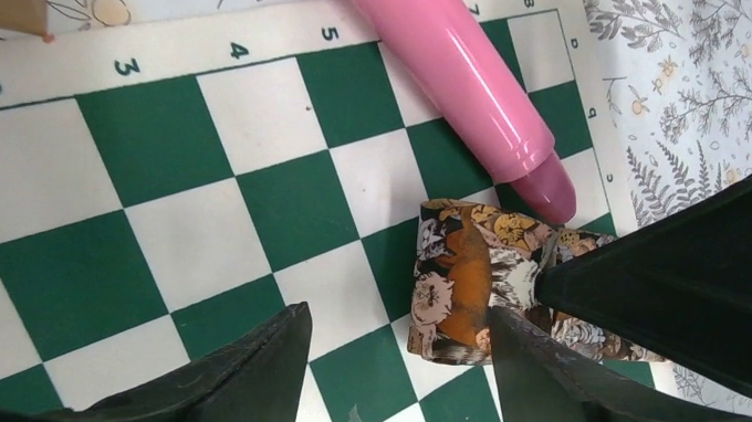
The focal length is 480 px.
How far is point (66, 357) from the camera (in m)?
0.144
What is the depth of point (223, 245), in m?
0.166
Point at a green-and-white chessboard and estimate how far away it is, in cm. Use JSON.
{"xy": [191, 164], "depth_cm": 16.2}
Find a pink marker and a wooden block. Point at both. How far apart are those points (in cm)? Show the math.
Pink marker: at (426, 25), depth ~ 17.3 cm
Wooden block: at (2, 14), depth ~ 13.1 cm
Difference in the image plane ~ 12.1 cm
Depth difference = 17.3 - 13.1 = 4.2 cm
Total distance = sqrt(difference in the image plane**2 + depth difference**2) = sqrt(12.1**2 + 4.2**2) = 12.8 cm
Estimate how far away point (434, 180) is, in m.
0.208
